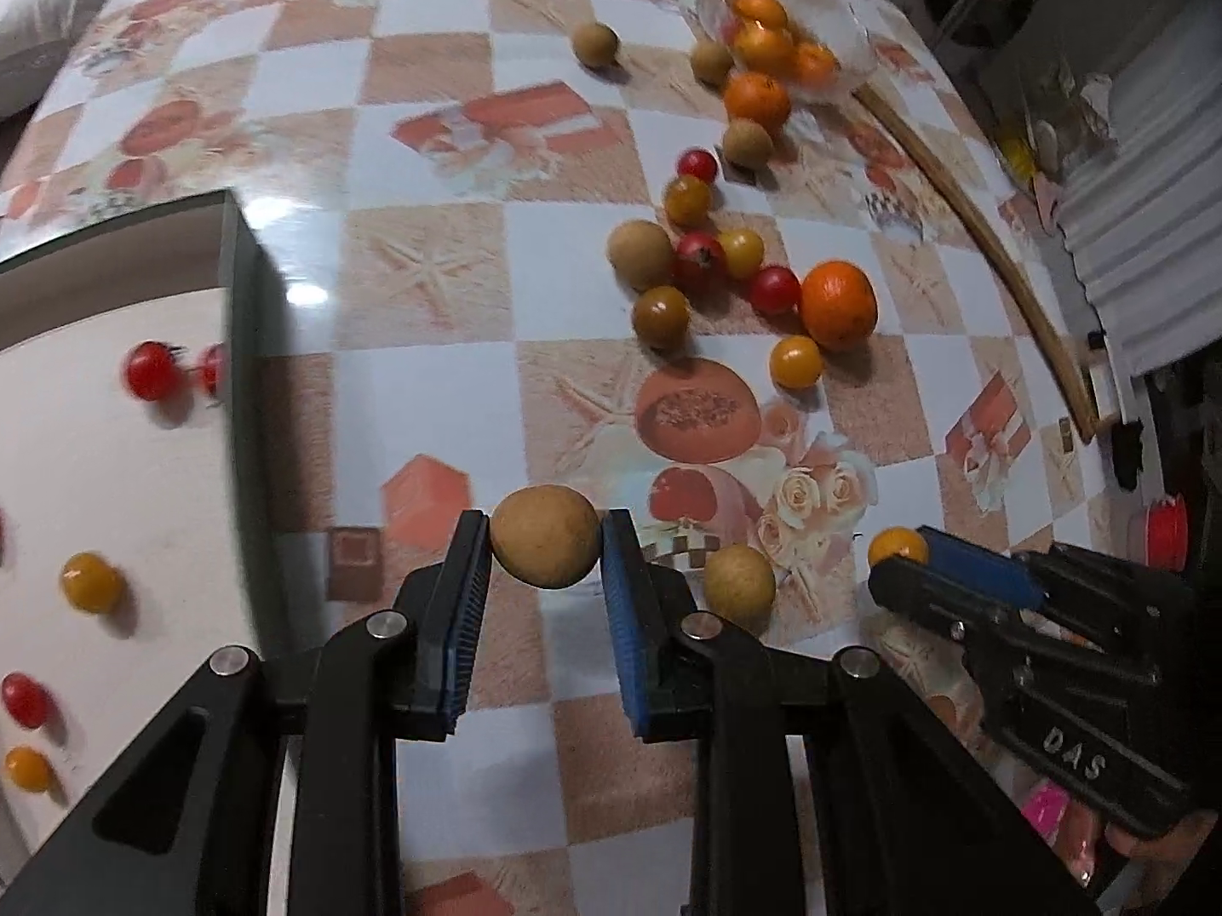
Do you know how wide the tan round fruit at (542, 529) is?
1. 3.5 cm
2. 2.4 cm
2
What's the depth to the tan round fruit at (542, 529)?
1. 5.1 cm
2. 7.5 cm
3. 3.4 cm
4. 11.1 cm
4
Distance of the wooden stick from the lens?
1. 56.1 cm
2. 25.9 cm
2
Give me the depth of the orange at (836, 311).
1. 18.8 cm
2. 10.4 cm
1
